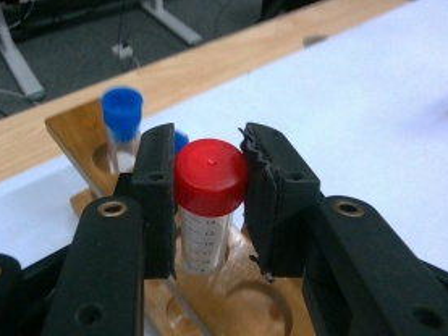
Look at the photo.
(1) A crop window starts centred on the image; to bring it closer to the blue cap at pixel x=122, y=99, should it slide right or left?
Solution: Left.
(2) If the picture were rotated 90 degrees to the left, would the red cap at pixel x=211, y=181 sit above or below the blue cap at pixel x=122, y=99?
Solution: Above.
(3) If the camera focused exactly on the blue cap at pixel x=122, y=99, would the red cap at pixel x=211, y=181 be blurred because it lies in front of the focus or behind the focus?
Solution: In front of the focus.
(4) To bring the camera into contact with one of the blue cap at pixel x=122, y=99 or the red cap at pixel x=211, y=181, which needs less travel?
Solution: The red cap.
